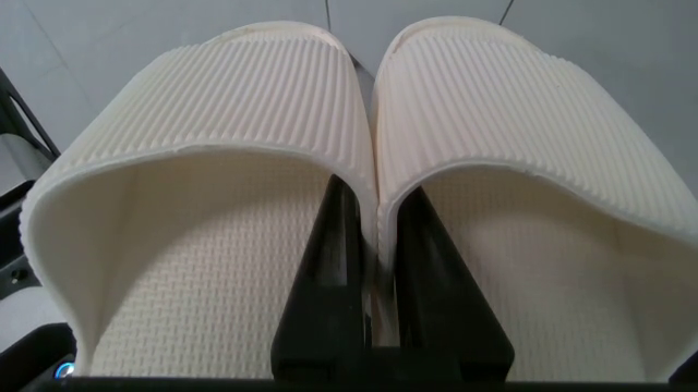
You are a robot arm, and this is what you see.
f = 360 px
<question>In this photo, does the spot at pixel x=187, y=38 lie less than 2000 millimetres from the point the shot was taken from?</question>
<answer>Yes.</answer>
